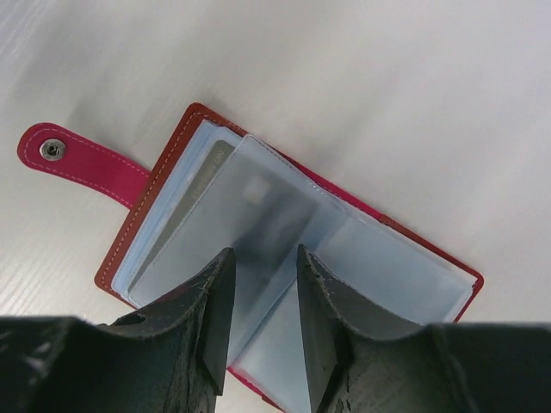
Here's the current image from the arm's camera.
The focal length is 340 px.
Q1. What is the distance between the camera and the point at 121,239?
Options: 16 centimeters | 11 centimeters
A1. 16 centimeters

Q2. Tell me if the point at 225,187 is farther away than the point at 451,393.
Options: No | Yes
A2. Yes

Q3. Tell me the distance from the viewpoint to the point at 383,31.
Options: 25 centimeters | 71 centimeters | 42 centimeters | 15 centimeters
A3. 15 centimeters

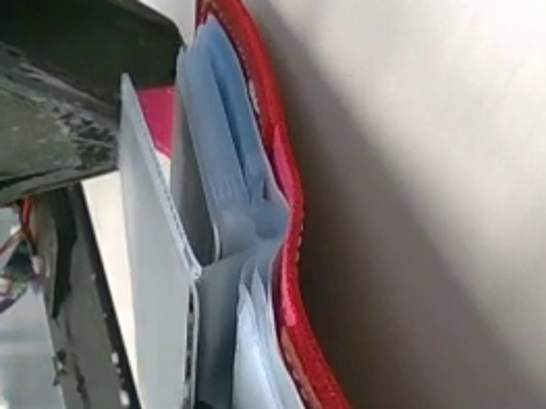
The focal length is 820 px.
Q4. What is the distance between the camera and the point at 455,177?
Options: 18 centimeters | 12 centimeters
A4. 12 centimeters

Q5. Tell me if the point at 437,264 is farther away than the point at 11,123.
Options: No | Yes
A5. No

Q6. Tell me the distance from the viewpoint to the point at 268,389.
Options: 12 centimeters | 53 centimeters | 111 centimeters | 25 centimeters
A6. 12 centimeters

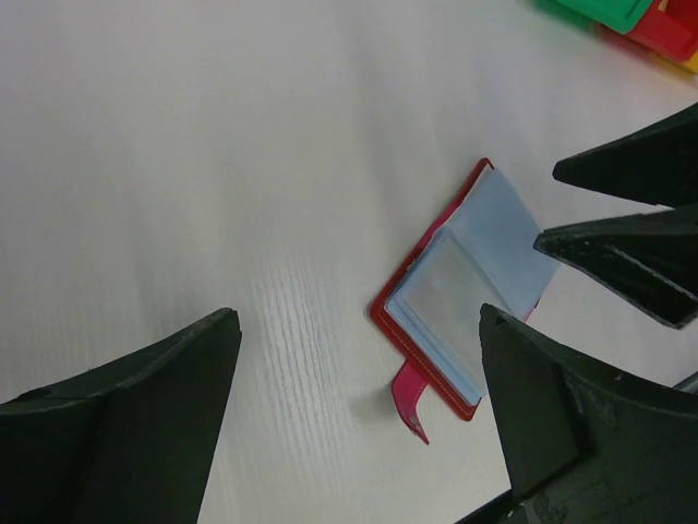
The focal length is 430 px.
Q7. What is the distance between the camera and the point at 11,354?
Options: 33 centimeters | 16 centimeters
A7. 16 centimeters

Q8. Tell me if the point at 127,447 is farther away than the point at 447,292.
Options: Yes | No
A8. No

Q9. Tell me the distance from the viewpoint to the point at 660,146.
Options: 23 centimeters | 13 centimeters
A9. 23 centimeters

